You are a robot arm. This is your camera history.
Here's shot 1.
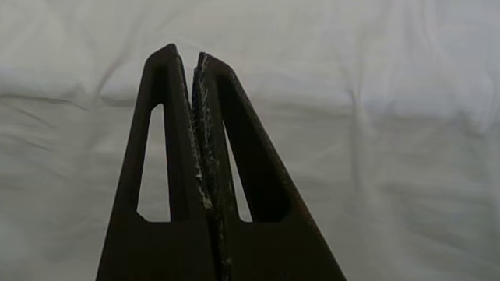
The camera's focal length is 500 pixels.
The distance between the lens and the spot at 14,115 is 30.4 centimeters.
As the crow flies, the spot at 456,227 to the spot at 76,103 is 25.2 centimeters.
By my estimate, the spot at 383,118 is 31.0 centimeters from the camera.
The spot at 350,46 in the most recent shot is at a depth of 31.0 centimeters.
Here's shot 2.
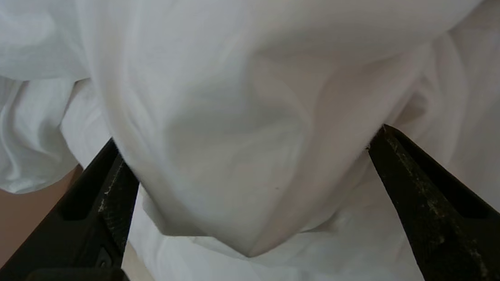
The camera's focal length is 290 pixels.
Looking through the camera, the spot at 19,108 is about 53.3 centimeters away.
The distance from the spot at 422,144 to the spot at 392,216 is 3.7 centimeters.
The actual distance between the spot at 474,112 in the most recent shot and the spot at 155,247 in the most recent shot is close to 28.1 centimeters.
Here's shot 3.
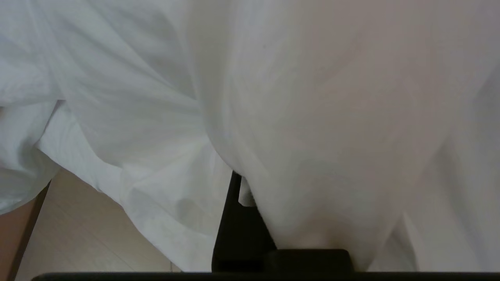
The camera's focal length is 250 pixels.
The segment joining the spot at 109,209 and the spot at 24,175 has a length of 82.2 centimeters.
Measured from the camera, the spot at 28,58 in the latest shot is 35.7 centimeters away.
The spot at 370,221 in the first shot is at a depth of 35.5 centimeters.
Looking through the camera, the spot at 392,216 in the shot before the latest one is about 14.2 centimeters away.
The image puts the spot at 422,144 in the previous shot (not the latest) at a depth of 13.6 centimeters.
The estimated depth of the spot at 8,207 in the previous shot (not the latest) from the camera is 124.9 centimeters.
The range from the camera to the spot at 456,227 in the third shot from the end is 35.5 centimeters.
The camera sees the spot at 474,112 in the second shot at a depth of 14.2 centimeters.
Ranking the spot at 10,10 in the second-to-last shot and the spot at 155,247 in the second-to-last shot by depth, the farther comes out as the spot at 10,10 in the second-to-last shot.
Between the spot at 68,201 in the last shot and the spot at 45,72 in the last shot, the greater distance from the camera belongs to the spot at 68,201 in the last shot.
